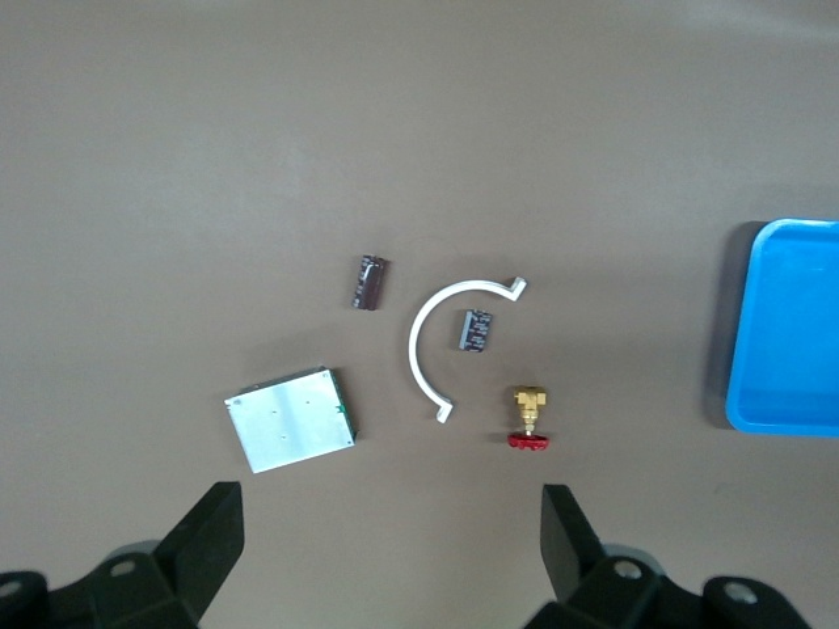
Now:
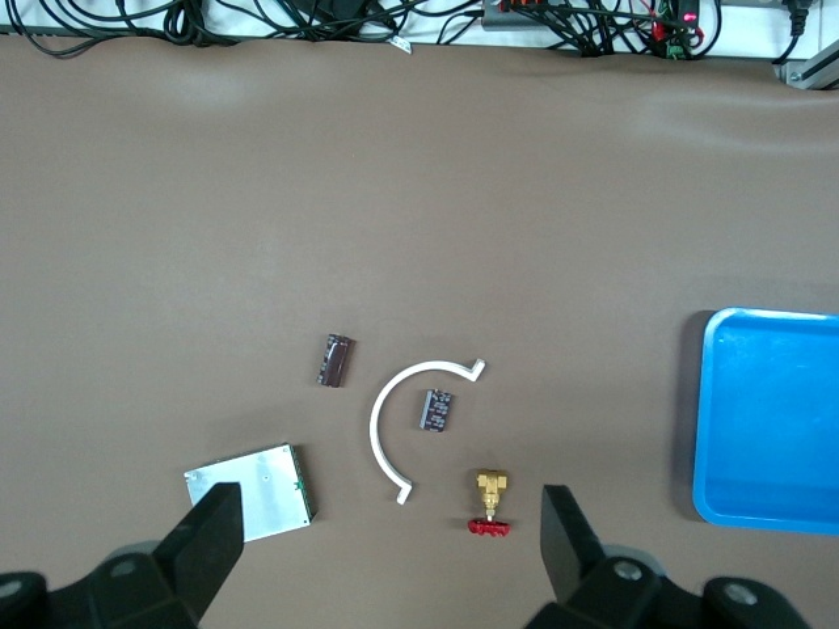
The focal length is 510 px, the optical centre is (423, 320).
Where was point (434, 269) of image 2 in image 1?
[471, 182]
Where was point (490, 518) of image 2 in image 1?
[529, 432]
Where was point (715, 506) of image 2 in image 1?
[746, 415]
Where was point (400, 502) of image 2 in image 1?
[441, 420]
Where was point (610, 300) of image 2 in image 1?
[655, 212]
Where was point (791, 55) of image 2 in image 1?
out of view
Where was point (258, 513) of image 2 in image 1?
[302, 436]
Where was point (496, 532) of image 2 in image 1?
[536, 446]
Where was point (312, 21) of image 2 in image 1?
out of view
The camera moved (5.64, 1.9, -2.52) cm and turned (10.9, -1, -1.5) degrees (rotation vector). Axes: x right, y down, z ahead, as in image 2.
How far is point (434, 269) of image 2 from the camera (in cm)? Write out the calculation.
Match in image 1: (471, 182)
Lens distortion: small
Without the rotation = (471, 182) rotated by (-10.9, 1, 1.5) degrees = (481, 283)
Parallax in x = 481 − 434 = 47 px
Pixels from centre = 481 − 423 = 58 px
Depth = (focal length × move right − pixels from centre × move ahead) / parallax = (510 × 5.64 − 58 × (-2.52)) / 47 = (2876.4 − (-146.16)) / 47 = 3022.56 / 47 = 64.3 cm
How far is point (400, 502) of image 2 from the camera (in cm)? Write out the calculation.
Match in image 1: (441, 420)
Lens distortion: small
Without the rotation = (441, 420) rotated by (-10.9, 1, 1.5) degrees = (447, 527)
Parallax in x = 447 − 400 = 47 px
Pixels from centre = 447 − 423 = 24 px
Depth = (focal length × move right − pixels from centre × move ahead) / parallax = (510 × 5.64 − 24 × (-2.52)) / 47 = (2876.4 − (-60.48)) / 47 = 2936.88 / 47 = 62.5 cm
